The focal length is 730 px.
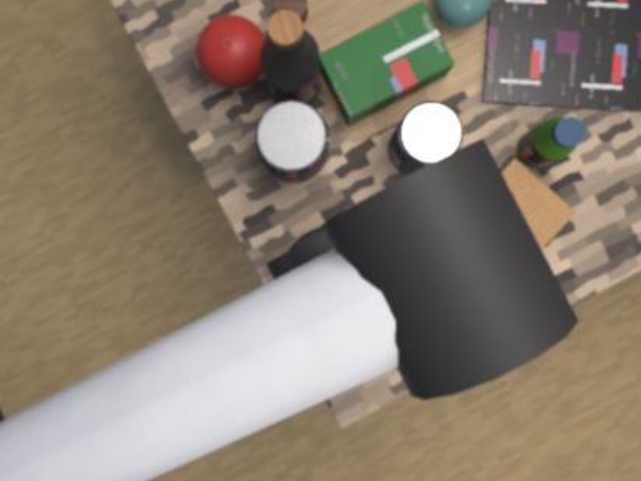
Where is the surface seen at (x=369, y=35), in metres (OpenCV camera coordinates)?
(0.053, -0.224, 0.811)

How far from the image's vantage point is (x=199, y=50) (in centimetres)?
81.4

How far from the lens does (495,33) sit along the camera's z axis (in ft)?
2.83

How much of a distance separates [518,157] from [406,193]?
520 mm

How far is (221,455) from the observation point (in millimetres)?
1576

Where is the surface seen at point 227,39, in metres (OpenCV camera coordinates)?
(-0.099, -0.214, 0.789)

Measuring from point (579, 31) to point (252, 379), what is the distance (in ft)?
2.08

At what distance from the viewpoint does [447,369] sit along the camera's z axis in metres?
0.40

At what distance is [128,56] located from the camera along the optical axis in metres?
1.59

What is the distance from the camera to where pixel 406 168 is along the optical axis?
32.28 inches

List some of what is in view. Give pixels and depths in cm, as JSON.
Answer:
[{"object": "cylinder", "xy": [291, 0], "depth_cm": 83.9}, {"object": "book", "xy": [571, 49], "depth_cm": 86.3}]

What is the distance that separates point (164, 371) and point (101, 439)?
6.3 centimetres

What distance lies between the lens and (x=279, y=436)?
62.06 inches

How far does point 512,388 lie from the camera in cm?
157.9
